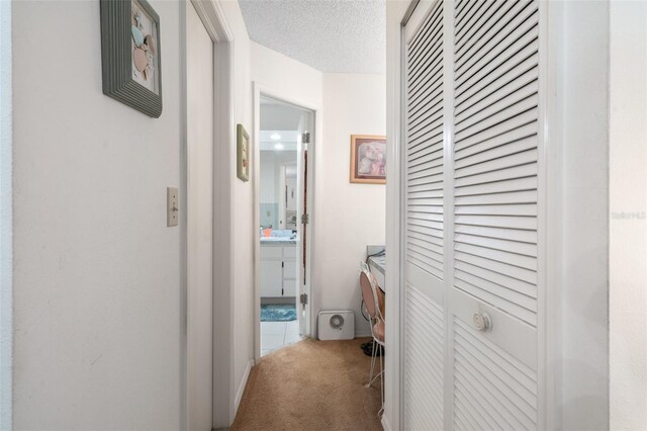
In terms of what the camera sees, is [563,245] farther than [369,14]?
No

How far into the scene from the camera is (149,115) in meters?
0.81

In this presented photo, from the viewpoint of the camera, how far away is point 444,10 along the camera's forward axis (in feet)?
3.50

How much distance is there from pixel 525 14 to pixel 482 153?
32 cm

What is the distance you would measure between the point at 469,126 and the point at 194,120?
1.08 metres

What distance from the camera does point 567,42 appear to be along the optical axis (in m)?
0.55

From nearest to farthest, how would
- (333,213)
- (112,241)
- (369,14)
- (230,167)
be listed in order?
(112,241), (230,167), (369,14), (333,213)

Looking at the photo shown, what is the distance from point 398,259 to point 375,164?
167 cm

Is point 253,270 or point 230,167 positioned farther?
point 253,270

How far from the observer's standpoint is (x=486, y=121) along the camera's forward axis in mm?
836

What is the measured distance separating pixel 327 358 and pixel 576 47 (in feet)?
8.29

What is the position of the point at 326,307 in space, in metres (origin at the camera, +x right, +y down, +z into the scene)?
(0.02, 0.86, 2.97)

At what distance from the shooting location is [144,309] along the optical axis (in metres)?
0.79

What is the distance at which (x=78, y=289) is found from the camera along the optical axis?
1.81 feet

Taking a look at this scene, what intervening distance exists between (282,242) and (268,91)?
1.89 meters

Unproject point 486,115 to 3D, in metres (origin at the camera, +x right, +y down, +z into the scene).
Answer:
(0.43, -0.26, 0.83)

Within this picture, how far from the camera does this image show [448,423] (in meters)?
1.02

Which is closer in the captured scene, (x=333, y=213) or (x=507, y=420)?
(x=507, y=420)

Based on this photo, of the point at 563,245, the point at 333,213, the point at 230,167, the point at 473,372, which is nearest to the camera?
the point at 563,245

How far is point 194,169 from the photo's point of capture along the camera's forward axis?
4.45 feet

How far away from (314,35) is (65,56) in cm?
213

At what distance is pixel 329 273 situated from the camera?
297 cm

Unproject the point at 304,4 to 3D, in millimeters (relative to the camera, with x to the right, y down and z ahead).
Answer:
(-117, -1318, 1968)
